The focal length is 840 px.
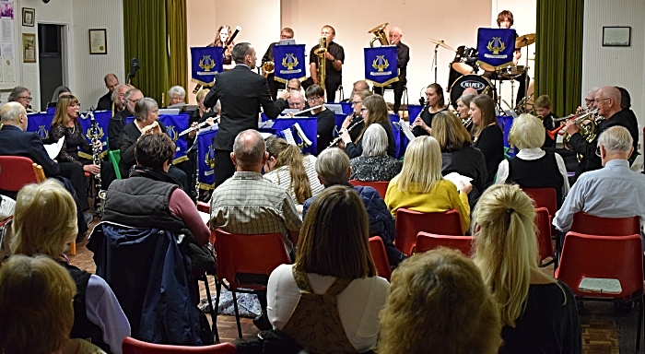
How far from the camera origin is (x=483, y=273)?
8.49ft

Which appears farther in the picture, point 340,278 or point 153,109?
point 153,109

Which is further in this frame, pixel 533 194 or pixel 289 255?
pixel 533 194

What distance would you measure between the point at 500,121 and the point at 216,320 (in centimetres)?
458

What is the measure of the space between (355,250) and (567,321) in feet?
2.25

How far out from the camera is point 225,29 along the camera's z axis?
1266 cm

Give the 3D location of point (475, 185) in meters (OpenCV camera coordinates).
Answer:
(1.08, 0.06, 5.95)

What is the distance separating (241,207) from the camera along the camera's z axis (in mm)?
4316

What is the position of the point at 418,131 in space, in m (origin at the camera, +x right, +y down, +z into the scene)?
(0.96, -0.45, 8.38)

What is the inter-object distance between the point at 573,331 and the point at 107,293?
152 centimetres

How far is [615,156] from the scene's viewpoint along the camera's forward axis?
186 inches

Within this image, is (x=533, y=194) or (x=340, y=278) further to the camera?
(x=533, y=194)

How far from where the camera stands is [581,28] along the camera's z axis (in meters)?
11.3

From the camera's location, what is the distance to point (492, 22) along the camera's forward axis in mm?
14680

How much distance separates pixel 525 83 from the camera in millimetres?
12164

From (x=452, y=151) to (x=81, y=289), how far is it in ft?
11.8

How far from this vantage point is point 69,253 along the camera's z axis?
267 inches

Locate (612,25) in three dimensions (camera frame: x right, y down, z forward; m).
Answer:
(3.68, -1.93, 10.71)

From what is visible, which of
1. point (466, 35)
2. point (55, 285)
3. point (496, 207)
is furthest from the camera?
point (466, 35)

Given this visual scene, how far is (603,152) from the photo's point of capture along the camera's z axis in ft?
15.7

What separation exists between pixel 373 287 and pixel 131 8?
10.6 m

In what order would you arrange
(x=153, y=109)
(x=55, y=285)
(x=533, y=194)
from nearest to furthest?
1. (x=55, y=285)
2. (x=533, y=194)
3. (x=153, y=109)

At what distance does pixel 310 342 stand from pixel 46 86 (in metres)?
10.4
